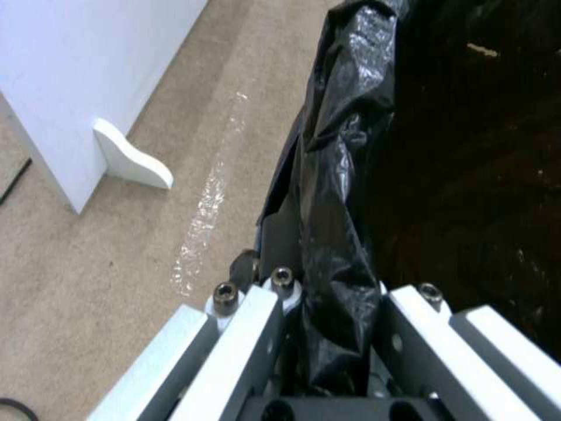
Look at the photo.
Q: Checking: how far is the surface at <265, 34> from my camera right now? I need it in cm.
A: 93.2 cm
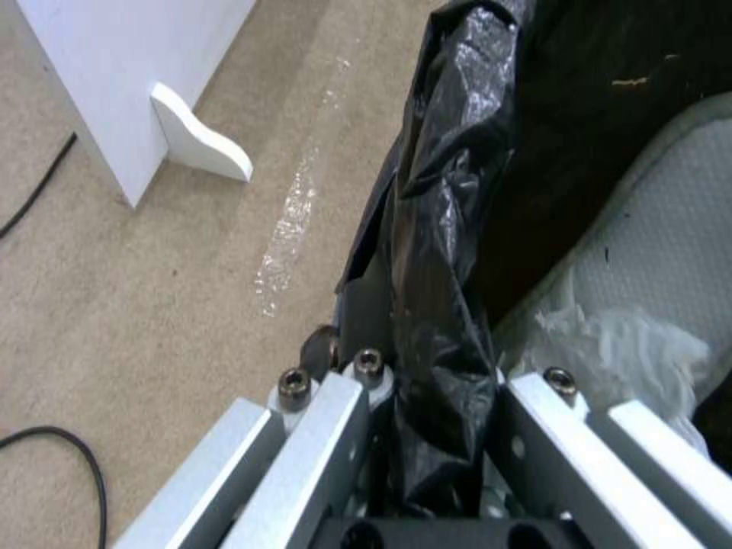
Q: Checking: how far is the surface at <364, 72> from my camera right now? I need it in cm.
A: 75.5 cm
